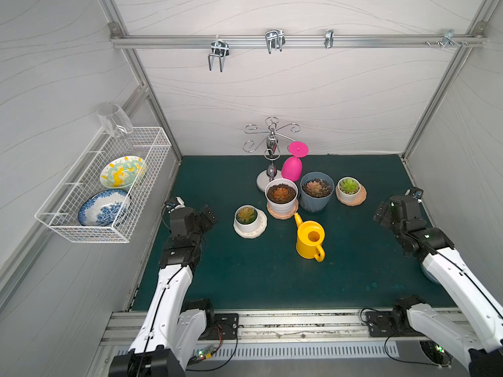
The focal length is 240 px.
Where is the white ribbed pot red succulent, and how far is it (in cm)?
(281, 193), 95.8 cm
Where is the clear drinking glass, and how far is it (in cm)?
(114, 122), 71.6 cm
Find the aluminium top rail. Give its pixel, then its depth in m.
(141, 42), 0.803 m
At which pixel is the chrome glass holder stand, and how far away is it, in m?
(272, 152), 0.952 m
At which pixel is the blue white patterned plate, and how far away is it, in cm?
(103, 208), 63.9 cm
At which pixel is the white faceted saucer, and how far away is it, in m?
(262, 225), 0.981 m
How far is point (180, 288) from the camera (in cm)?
51.2
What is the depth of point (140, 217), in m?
0.64
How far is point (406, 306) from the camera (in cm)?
65.1
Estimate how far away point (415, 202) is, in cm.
59.2
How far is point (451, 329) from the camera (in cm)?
52.9
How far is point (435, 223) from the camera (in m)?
1.05
